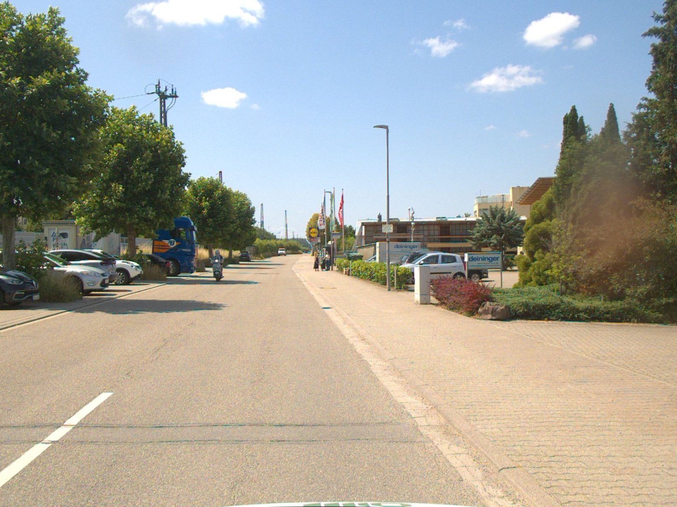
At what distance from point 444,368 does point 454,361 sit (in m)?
0.79

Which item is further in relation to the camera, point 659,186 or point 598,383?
point 659,186

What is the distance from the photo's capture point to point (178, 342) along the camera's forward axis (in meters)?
11.7

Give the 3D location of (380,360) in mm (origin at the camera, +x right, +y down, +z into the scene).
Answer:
(598, 1459, 9799)

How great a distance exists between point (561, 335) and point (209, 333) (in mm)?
6584

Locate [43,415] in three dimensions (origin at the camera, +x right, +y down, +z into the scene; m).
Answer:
(-2.77, 1.45, 6.35)

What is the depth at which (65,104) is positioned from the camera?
750 inches

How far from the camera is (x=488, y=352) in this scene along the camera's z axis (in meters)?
10.4

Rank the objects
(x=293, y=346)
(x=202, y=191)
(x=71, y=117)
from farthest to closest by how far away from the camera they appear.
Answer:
1. (x=202, y=191)
2. (x=71, y=117)
3. (x=293, y=346)

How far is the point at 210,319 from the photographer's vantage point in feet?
51.8

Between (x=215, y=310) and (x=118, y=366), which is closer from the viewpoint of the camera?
(x=118, y=366)

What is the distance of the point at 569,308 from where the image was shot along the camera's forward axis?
50.1ft

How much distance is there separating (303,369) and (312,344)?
2.44m

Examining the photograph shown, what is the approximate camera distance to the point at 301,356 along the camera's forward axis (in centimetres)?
1010

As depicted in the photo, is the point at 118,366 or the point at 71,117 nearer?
the point at 118,366

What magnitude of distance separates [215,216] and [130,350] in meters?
61.4

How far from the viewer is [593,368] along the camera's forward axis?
9134mm

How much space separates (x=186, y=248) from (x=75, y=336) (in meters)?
31.5

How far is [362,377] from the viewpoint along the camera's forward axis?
840 centimetres

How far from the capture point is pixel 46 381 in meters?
8.03

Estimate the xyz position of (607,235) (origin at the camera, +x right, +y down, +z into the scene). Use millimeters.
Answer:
(6591, -412, 16939)

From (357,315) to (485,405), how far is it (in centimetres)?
970

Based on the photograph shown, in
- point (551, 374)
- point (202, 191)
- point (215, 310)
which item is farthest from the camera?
point (202, 191)
